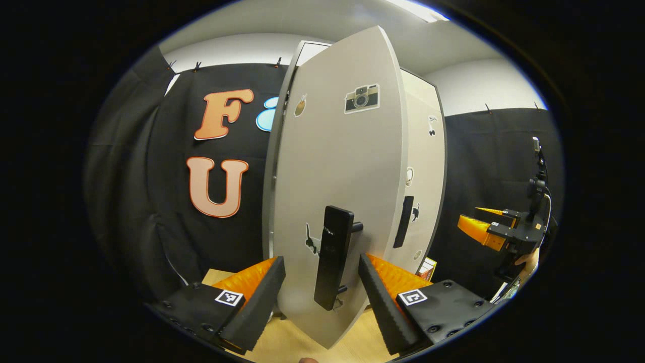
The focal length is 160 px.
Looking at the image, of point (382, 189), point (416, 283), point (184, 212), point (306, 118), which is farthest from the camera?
point (184, 212)

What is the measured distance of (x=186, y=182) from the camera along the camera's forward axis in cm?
56.0

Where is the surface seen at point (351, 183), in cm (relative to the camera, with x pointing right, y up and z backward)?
(3.0, 0.0, -16.3)

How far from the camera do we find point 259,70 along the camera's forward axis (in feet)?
2.093

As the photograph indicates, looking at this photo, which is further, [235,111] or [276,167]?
[235,111]

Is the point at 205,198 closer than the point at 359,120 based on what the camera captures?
No

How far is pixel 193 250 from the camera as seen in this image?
0.595 m

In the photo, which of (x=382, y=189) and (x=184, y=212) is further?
(x=184, y=212)

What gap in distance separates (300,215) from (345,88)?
0.212m

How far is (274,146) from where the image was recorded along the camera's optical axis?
0.295 metres

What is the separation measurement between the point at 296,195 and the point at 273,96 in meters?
0.685

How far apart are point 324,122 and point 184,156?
0.735m

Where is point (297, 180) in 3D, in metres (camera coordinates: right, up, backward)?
(-0.038, 0.006, -0.245)

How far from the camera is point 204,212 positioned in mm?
606

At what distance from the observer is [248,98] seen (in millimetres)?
623

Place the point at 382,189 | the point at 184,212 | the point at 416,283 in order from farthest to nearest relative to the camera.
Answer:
the point at 184,212, the point at 382,189, the point at 416,283

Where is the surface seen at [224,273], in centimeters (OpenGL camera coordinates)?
(-50.9, -53.4, -60.8)

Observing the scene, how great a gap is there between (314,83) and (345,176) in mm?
202

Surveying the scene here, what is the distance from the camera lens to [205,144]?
573 millimetres

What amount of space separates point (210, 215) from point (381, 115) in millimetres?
790

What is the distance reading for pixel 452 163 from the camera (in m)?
0.683

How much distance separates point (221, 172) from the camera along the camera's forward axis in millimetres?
610

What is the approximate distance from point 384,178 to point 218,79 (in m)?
0.998
